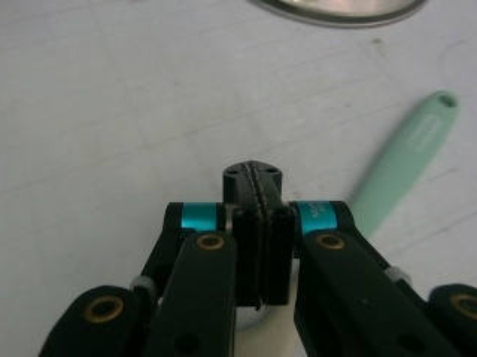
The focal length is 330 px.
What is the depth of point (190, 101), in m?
0.149
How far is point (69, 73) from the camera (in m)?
0.152
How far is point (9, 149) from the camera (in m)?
0.131
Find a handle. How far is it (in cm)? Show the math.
Pixel: (406, 156)
Endpoints: (381, 145), (419, 173)
Size in pixels = sqrt((419 - 381)^2 + (173 - 145)^2) = 47 px
True size ≈ 2.0 cm
Distance = focal length * true size / size in pixels = 330 * 2.0 / 47 = 14.0 cm
